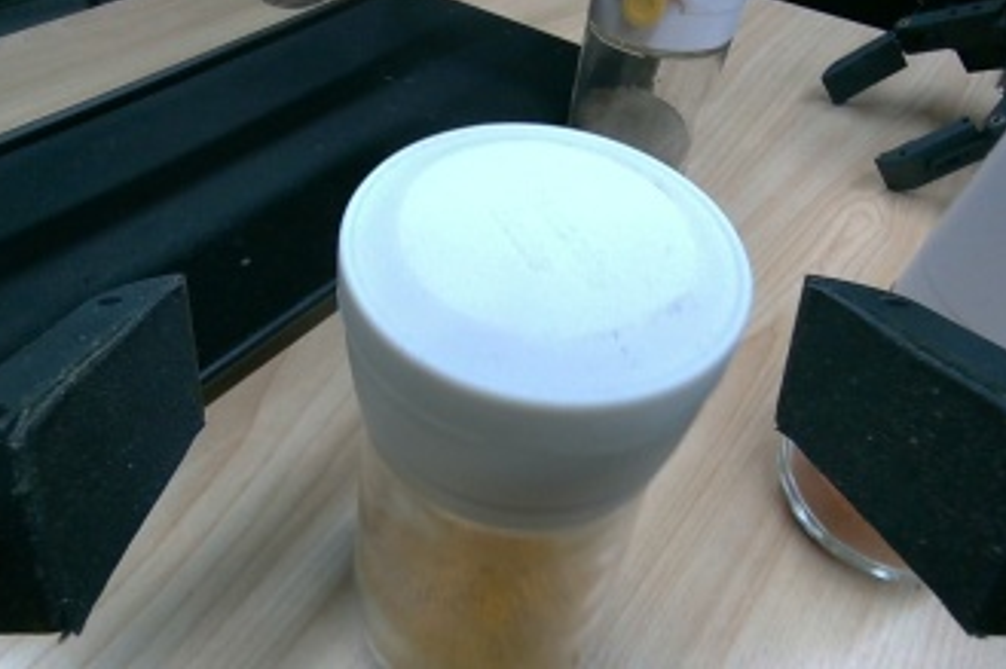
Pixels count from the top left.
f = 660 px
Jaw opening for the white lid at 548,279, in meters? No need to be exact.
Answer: 0.05 m.
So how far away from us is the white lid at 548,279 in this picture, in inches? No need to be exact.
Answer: 3 in.
